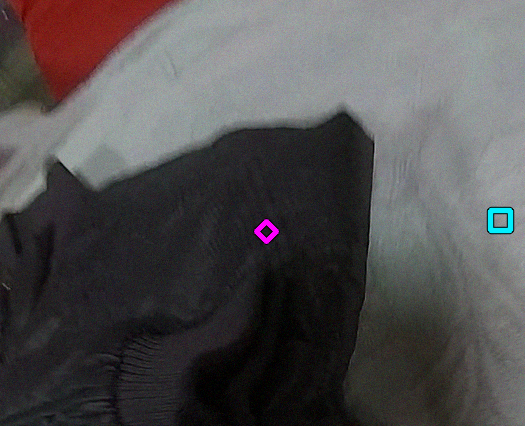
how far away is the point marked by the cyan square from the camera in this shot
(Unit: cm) 17.8 cm
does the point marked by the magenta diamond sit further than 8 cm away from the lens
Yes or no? Yes
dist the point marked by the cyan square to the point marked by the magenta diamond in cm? 9.2 cm
